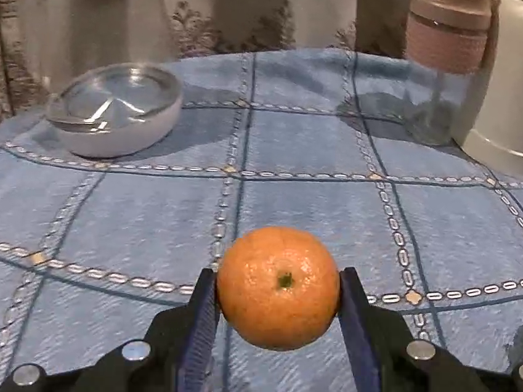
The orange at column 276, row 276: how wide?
4 centimeters.
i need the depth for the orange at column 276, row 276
10 centimeters.
